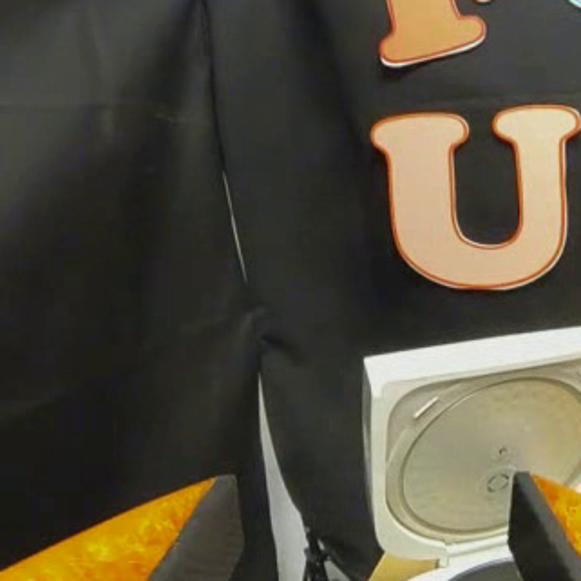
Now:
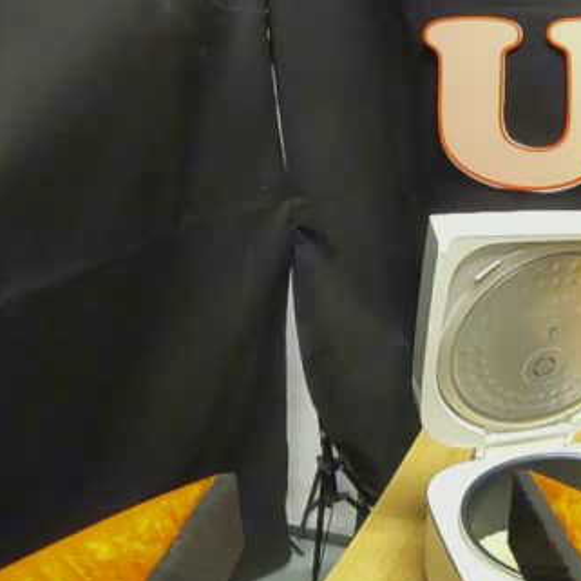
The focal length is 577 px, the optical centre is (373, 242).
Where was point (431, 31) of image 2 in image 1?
[378, 132]
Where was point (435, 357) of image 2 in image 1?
[383, 487]
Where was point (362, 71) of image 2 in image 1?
[313, 176]
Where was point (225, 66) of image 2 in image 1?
[173, 179]
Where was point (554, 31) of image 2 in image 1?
[500, 123]
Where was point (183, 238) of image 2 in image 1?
[144, 357]
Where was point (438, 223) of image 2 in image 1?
[373, 366]
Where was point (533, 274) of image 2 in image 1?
[473, 404]
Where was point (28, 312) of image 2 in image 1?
out of view
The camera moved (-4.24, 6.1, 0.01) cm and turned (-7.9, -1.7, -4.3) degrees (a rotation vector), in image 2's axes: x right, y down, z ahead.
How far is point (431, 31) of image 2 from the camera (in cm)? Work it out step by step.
In image 1: (378, 132)
Lens distortion: too large to triangulate
Depth by eye ≈ 85.3 cm
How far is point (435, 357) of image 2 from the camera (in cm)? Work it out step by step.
In image 1: (383, 487)
Lens distortion: too large to triangulate
Depth by eye ≈ 47.3 cm
